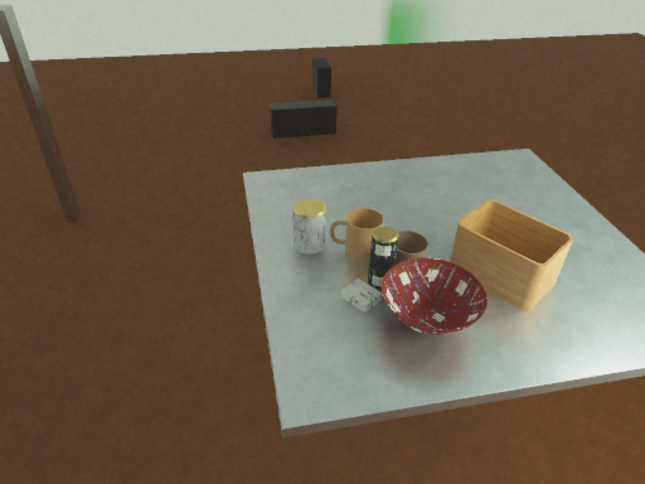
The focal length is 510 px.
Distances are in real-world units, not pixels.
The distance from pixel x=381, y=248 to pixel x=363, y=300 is 4.4 inches.
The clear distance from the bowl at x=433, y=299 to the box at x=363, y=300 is 1.5 inches.
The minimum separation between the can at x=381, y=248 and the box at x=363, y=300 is 0.5 inches.
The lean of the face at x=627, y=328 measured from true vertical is 90°.
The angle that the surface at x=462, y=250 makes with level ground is 90°.
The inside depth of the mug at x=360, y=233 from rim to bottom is 3.5 inches.
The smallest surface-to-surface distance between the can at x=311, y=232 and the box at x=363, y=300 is 5.3 inches.
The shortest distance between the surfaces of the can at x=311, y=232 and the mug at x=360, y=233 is 0.4 inches.
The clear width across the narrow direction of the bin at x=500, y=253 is 5.1 inches.
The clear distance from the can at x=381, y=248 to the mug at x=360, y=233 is 1.7 inches.
